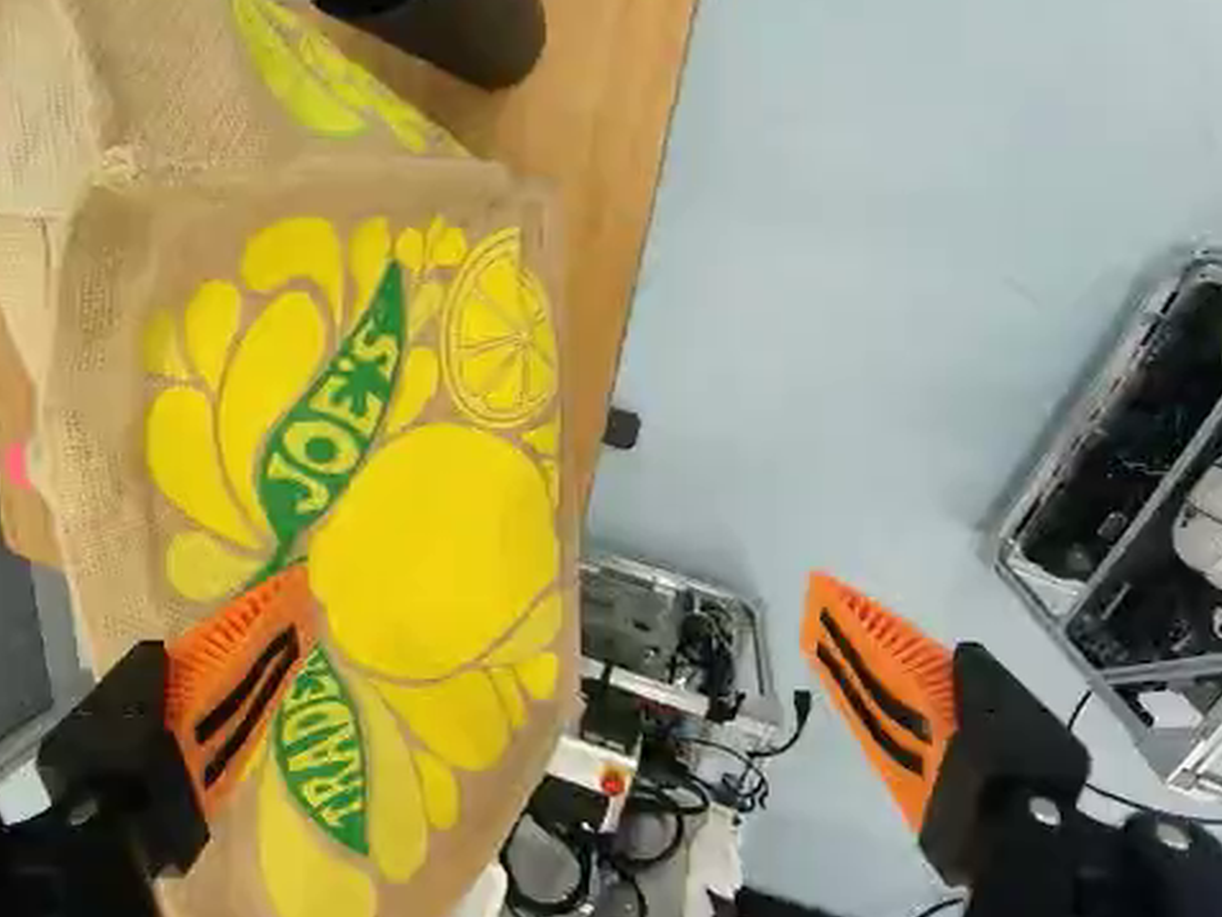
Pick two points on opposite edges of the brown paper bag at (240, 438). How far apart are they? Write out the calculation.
Physical span: about 27.5 cm
Edges: (47, 498), (556, 341)
Span in the image = sqrt((556 - 47)^2 + (498 - 341)^2) = 533 px
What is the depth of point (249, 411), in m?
0.26
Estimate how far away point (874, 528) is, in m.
1.13
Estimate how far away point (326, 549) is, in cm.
32.5
